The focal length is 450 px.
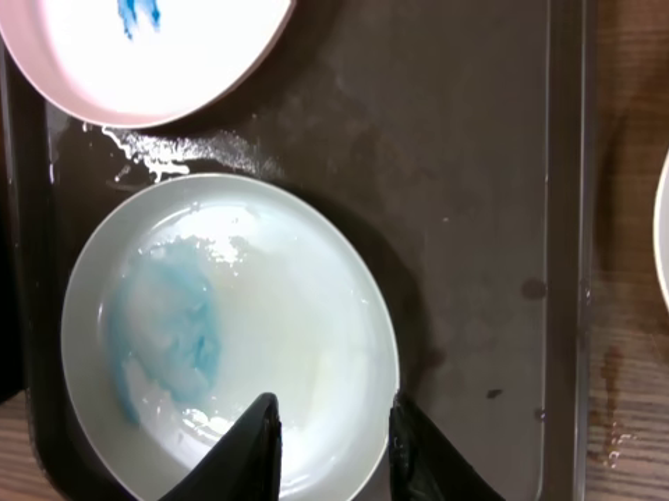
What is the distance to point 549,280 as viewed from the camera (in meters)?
0.20

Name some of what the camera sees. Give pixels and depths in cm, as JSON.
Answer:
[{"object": "smeared plate", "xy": [227, 347], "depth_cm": 24.2}]

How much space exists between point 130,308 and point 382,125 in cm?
17.2

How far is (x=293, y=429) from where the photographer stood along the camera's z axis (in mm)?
233

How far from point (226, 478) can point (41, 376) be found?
273 millimetres

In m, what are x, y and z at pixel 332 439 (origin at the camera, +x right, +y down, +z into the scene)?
(-0.001, 0.096, 0.229)

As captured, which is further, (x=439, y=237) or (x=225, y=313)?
(x=225, y=313)

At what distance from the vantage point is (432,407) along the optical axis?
218mm

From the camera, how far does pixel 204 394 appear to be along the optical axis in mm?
249

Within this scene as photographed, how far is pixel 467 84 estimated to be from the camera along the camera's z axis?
0.20 metres

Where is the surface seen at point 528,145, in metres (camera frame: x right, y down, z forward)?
(0.086, -0.046, 0.198)

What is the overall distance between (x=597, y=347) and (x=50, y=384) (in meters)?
0.30

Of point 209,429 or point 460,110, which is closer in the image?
point 460,110

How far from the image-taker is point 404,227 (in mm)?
215

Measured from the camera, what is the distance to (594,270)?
195 millimetres

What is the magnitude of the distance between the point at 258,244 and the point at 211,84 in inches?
3.35

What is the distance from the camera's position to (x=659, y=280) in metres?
0.17

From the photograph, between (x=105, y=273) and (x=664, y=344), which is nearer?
(x=664, y=344)
